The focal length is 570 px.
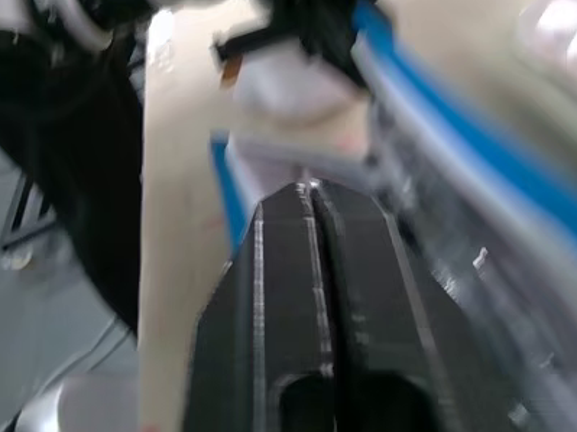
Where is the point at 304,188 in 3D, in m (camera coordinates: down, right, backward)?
(-0.004, 0.002, -0.086)

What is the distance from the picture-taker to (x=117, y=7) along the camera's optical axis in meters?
0.328

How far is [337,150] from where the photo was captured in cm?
28.0

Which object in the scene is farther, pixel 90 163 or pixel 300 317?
pixel 90 163

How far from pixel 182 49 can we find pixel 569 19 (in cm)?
30.2

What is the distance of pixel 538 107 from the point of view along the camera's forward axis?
24.8 centimetres

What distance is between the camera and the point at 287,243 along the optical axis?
7.0 cm

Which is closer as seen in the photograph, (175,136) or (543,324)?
(543,324)

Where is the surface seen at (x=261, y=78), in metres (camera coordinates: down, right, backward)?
(-0.076, -0.015, -0.311)

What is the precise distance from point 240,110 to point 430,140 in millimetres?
198

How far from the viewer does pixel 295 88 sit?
303mm

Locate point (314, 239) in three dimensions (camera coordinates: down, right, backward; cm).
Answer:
(0.3, 0.3, -7.2)

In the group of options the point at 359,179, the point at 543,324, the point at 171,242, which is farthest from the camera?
the point at 171,242

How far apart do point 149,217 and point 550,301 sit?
0.738 ft

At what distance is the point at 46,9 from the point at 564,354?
0.316 m

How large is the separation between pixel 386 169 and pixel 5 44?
0.237 meters

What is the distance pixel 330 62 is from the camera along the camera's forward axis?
0.248 meters

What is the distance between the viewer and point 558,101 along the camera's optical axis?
0.246 metres

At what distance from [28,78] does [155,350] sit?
7.83 inches

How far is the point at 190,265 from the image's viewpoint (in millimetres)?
272

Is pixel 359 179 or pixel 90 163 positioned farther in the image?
pixel 90 163

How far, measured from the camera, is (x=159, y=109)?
38.5 cm

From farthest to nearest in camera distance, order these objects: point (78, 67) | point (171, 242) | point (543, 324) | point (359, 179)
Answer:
point (78, 67)
point (171, 242)
point (359, 179)
point (543, 324)
